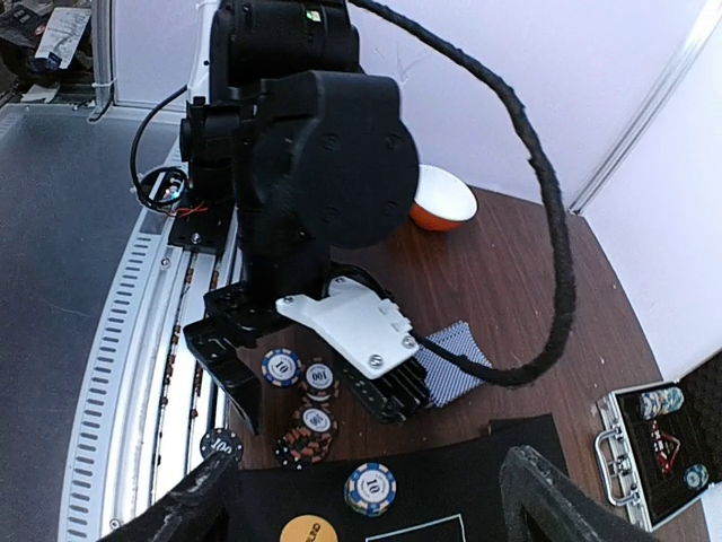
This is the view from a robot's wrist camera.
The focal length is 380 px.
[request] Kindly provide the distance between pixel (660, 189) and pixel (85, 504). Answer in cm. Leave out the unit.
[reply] 97
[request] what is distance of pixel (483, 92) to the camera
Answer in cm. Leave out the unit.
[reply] 60
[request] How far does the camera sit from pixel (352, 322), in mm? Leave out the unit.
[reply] 203
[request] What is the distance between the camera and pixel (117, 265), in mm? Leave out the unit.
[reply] 366
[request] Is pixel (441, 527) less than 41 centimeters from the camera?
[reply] yes
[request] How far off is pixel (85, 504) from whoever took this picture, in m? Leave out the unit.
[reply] 0.22
